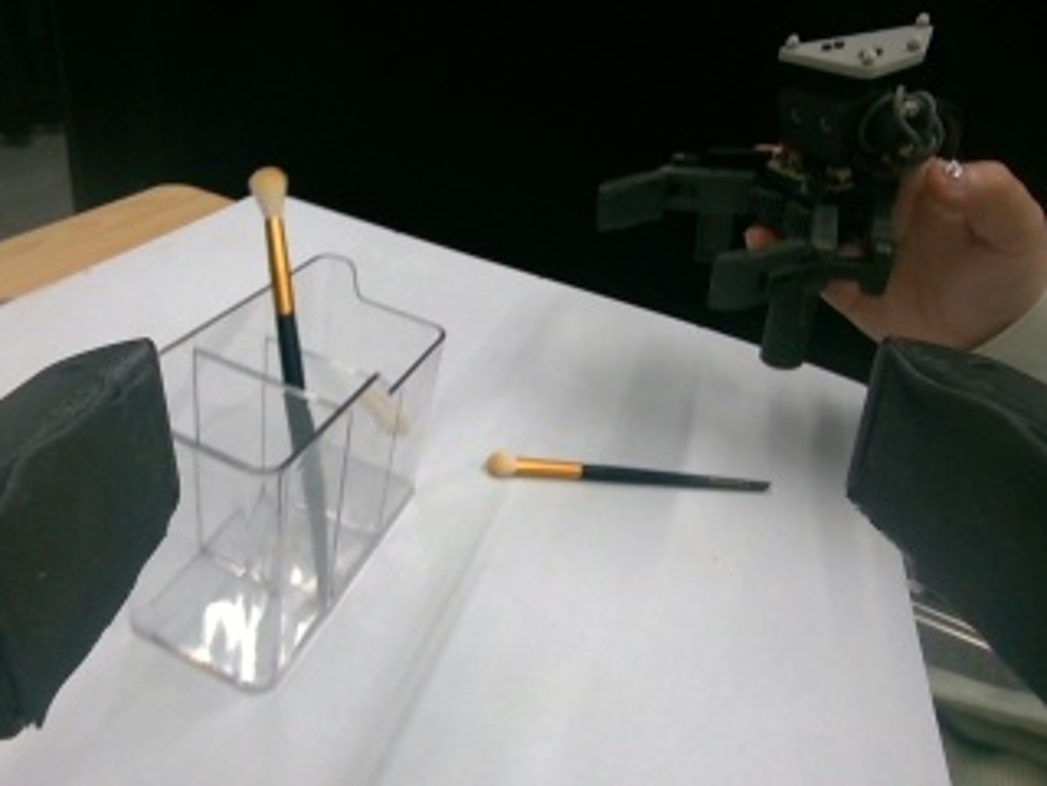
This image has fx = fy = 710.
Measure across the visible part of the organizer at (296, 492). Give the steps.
Real span ≈ 16.7 cm
Edge pixels: (234, 683), (321, 256)
Span in pixels = √((321 - 234)² + (683 - 256)²) = 436 px
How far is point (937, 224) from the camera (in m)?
0.323
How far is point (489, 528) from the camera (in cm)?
32.8
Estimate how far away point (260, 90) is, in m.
1.112
